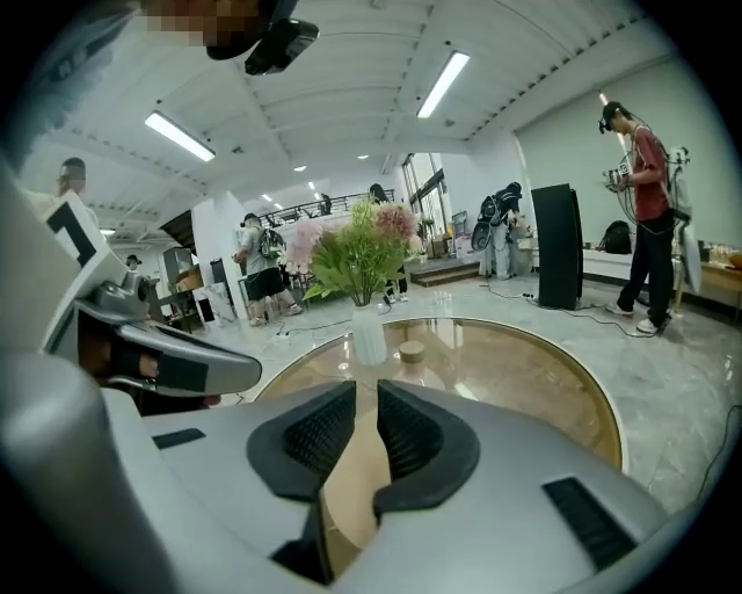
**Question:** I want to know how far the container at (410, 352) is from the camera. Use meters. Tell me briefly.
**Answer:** The container at (410, 352) has a depth from the camera of 0.184 meters.

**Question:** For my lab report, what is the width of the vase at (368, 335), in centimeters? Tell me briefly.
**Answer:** From the image, the width of the vase at (368, 335) is estimated at 5.8 centimeters.

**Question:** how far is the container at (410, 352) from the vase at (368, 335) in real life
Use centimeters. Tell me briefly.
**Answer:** Measured point to point, the vase at (368, 335) and the container at (410, 352) are 14.7 centimeters apart.

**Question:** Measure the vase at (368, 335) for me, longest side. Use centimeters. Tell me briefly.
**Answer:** Lengthwise, the vase at (368, 335) comes in at around 12.1 centimeters.

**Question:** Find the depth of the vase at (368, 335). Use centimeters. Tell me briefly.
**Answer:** The vase at (368, 335) has a depth from the camera of 32.2 centimeters.

